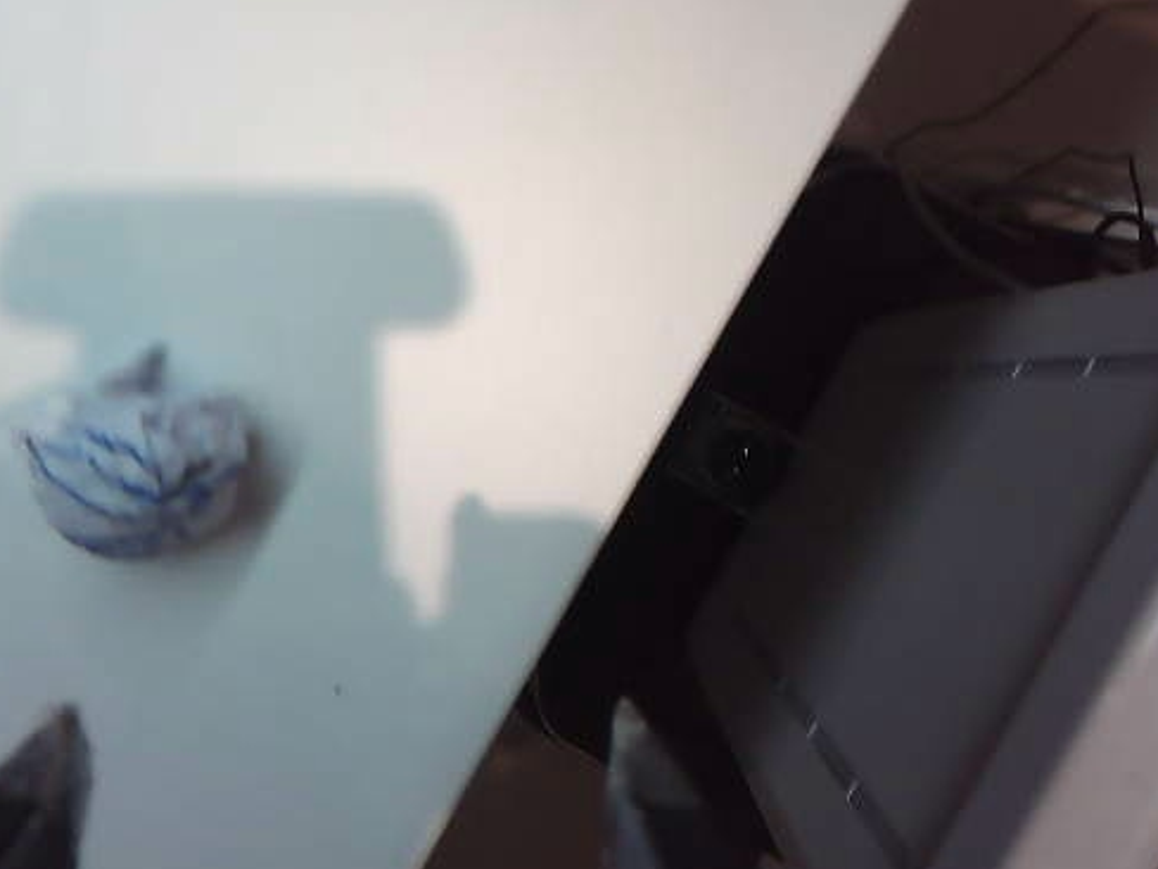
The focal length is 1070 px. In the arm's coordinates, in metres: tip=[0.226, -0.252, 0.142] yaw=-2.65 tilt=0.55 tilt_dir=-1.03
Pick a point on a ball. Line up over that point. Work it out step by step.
Ball: pixel (141, 452)
Spot straight below the gripper: (414, 533)
Gap right in the picture: about -0.046 m
Gap up in the picture: about 0.018 m
Picture right, in the arm's axes = (cos(yaw), sin(yaw)) = (cos(-2.65), sin(-2.65)) = (-0.882, -0.472)
Picture up, in the arm's axes = (-sin(yaw), cos(yaw)) = (0.472, -0.882)
Move = gap right * picture right + gap up * picture up = -0.046 * (-0.882, -0.472) + 0.018 * (0.472, -0.882) = (0.049, 0.006) m
Target = tip + move = (0.226, -0.252) + (0.049, 0.006) = (0.275, -0.246) m
Length of the move = sqrt(0.049^2 + 0.006^2) = 0.049 m
Lined up already (within 0.02 m)? 0.049 >= 0.02, so no
